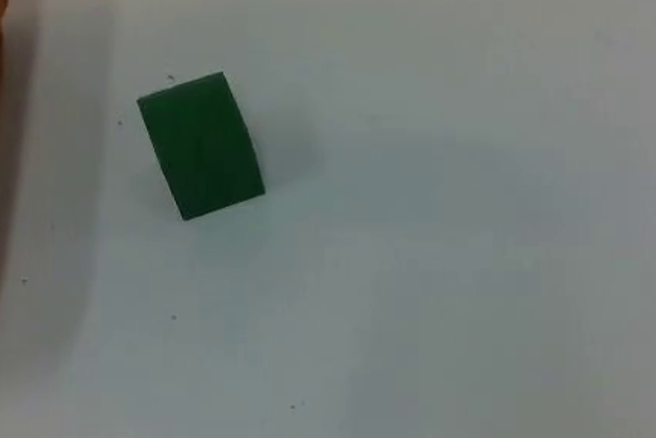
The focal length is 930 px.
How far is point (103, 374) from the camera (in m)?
0.481
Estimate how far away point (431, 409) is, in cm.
45.7
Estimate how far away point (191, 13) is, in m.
0.586
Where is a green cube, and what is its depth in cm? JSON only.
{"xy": [194, 121], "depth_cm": 48.3}
